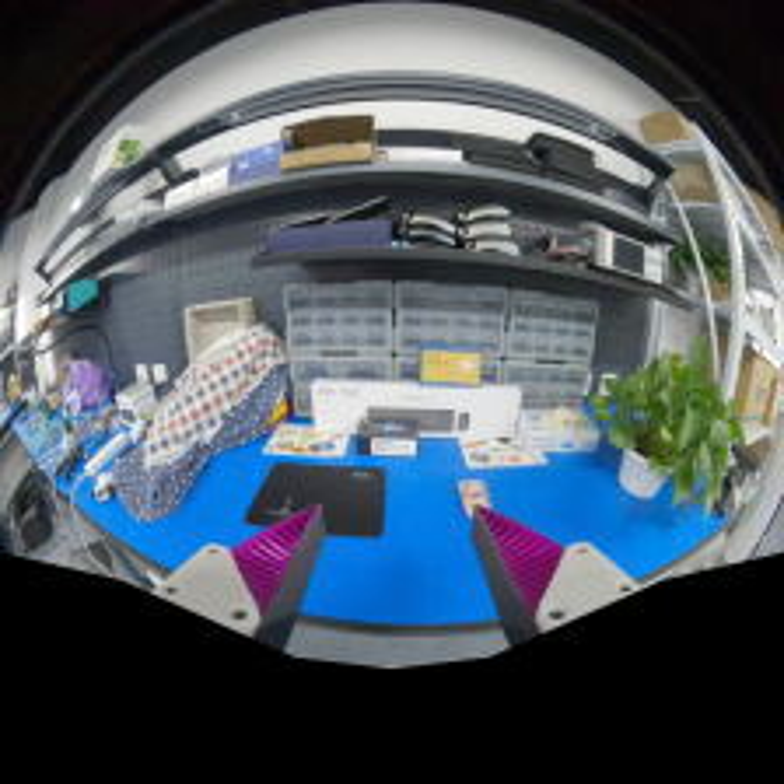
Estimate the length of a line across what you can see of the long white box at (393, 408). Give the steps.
True size ≈ 53.4 cm
Edges: (312, 405), (515, 413)
Size in the image = √((515 - 312)² + (413 - 405)²) = 203 px
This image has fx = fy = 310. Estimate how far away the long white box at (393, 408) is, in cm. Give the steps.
Distance = focal length × true size / size in the image = 310 × 53.4 / 203 = 81.5 cm
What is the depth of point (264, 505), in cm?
53.7
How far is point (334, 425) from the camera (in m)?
0.802
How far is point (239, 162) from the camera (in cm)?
53.3
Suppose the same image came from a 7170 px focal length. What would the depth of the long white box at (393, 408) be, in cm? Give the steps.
Distance = focal length × true size / size in the image = 7170 × 53.4 / 203 = 1886.1 cm
